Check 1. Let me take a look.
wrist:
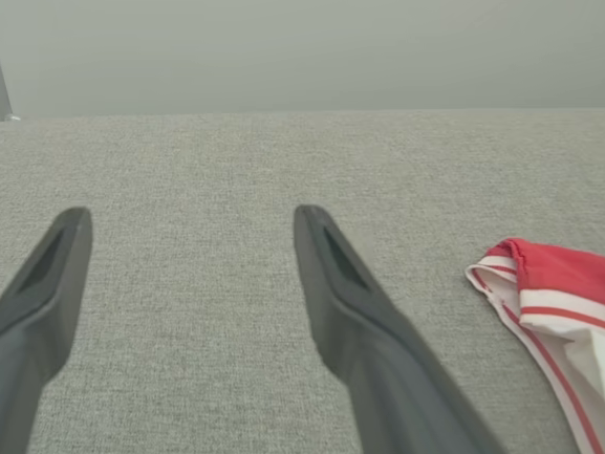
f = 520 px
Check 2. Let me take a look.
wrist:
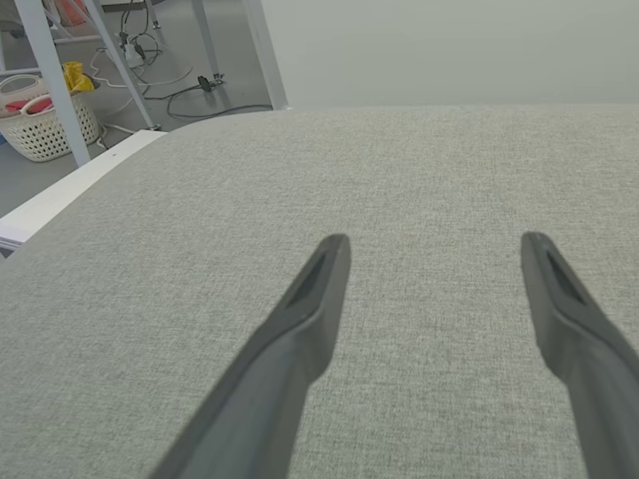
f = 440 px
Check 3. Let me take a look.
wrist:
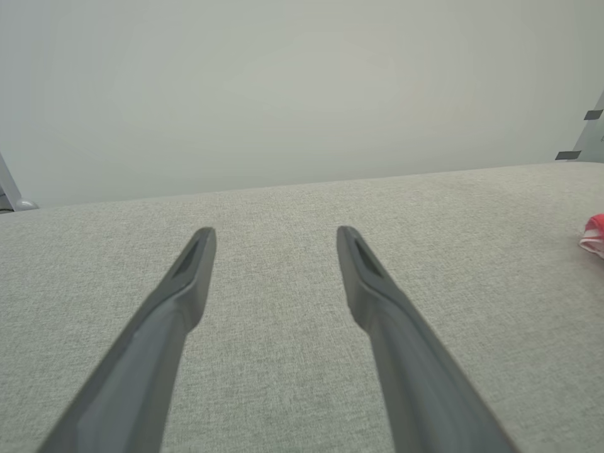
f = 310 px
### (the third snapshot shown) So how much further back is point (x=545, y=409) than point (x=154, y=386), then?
That's about 11.7 cm.

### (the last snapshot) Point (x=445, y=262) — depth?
Approximately 27.0 cm.

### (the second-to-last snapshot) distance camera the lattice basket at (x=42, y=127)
133.0 cm, roughly.

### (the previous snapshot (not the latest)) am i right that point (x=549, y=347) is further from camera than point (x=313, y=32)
No.

